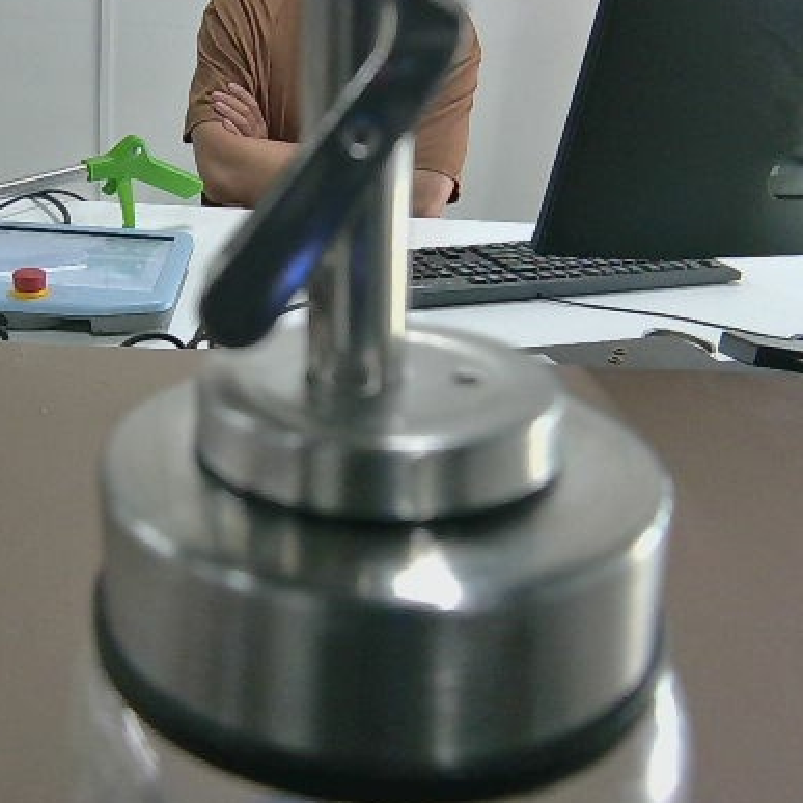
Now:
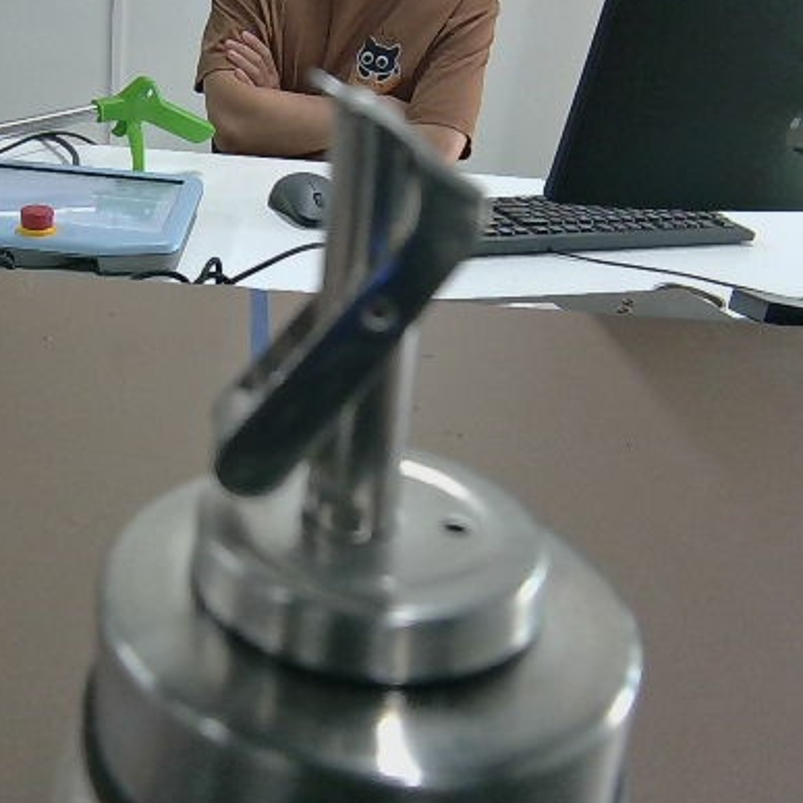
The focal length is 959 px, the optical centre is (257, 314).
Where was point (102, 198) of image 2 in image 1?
[94, 257]
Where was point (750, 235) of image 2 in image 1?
[736, 274]
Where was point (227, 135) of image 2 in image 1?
[216, 186]
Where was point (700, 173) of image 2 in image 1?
[684, 221]
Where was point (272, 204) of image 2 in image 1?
hidden
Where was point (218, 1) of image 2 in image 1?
[204, 53]
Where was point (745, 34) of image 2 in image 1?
[723, 86]
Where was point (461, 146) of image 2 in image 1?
[449, 190]
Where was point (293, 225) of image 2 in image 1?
hidden
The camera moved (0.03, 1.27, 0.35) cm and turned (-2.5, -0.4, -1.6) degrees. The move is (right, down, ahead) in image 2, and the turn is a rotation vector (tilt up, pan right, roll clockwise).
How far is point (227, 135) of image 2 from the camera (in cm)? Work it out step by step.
Same point in image 1: (216, 186)
Lens distortion: small
With the camera's turn undone = (216, 186) rotated by (2.5, 0.4, 1.6) degrees = (227, 142)
Disparity in y = 142 - 135 = 7 px, too small to triangulate
Depth ~ 141.9 cm
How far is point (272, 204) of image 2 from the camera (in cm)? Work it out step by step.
Same point in image 1: hidden, so can't triangulate
Depth ~ 106.0 cm
